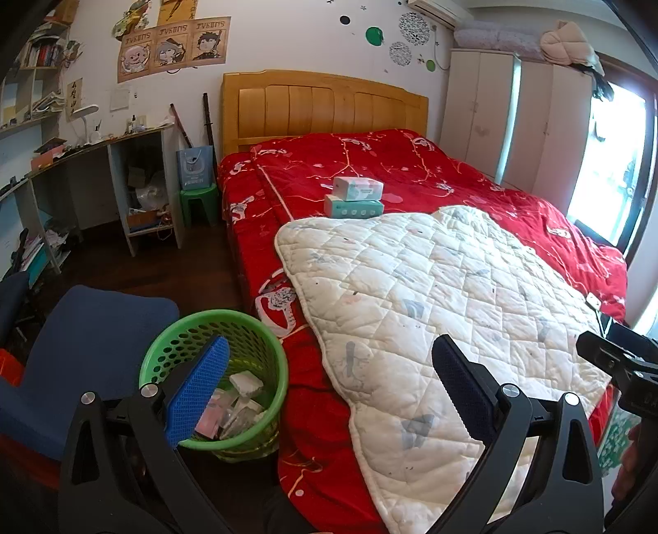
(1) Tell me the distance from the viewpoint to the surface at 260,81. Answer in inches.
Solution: 53 in, roughly.
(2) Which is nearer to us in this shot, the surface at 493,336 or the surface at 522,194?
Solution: The surface at 493,336, I think.
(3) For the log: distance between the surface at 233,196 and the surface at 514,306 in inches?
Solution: About 41 in.
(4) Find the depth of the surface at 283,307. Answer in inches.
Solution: That's 19 in.
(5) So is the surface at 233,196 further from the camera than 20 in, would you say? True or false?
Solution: true
